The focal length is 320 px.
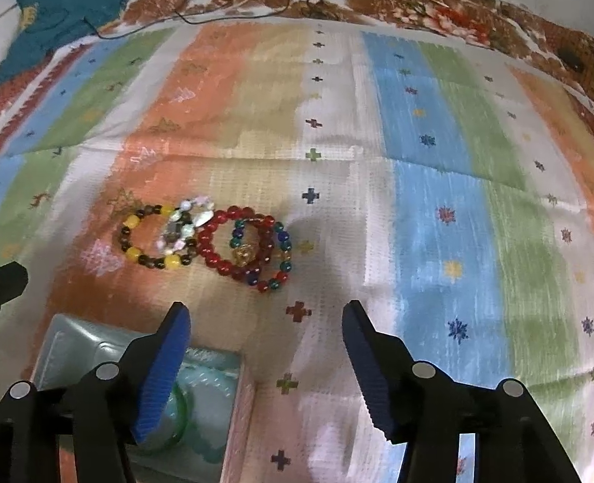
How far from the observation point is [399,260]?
272mm

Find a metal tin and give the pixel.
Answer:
(65, 345)

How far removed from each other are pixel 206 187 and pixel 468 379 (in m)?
0.302

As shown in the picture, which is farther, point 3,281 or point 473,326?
point 473,326

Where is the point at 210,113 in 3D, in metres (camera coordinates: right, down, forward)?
(-0.108, -0.163, 0.373)

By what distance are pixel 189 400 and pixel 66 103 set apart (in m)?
0.518

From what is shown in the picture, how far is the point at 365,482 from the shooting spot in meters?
0.171

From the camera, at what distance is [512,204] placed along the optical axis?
1.021ft

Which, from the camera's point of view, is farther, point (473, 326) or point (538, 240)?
point (538, 240)

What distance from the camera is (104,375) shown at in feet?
0.227

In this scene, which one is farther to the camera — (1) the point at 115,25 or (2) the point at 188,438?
(1) the point at 115,25

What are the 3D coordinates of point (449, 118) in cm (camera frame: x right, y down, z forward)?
(21.7, -16.8, 38.6)

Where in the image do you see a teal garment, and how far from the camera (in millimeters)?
(65, 2), 530 millimeters

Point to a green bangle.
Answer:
(181, 413)

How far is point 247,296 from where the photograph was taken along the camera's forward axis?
255mm

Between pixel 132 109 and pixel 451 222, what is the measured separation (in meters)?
0.432

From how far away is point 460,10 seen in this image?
58.4 centimetres

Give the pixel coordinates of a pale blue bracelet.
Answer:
(215,387)

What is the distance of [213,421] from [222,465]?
0.073 metres

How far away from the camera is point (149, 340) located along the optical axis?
8.8 cm

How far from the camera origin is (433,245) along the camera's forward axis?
0.281 m
